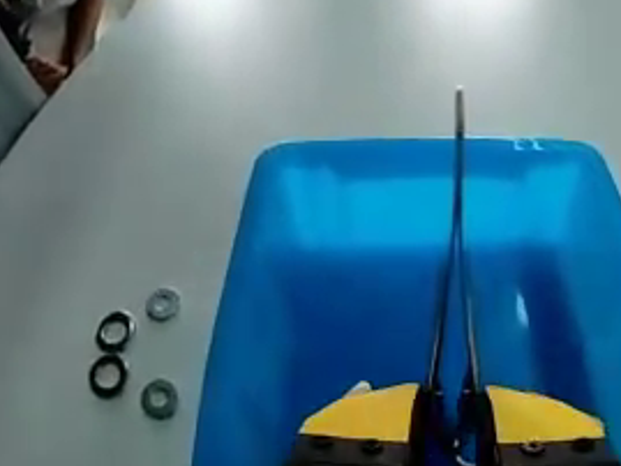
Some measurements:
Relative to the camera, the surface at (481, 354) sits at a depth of 16.1 centimetres.
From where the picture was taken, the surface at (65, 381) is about 17.8 centimetres away.
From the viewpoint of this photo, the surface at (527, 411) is 9.1 centimetres away.
